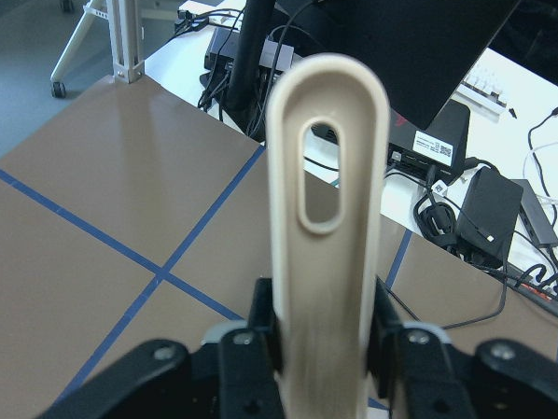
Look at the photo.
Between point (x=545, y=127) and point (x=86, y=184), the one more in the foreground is point (x=86, y=184).
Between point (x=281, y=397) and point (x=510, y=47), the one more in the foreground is point (x=281, y=397).
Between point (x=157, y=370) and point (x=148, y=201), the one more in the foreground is point (x=157, y=370).
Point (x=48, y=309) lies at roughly 46.2 centimetres from the camera.
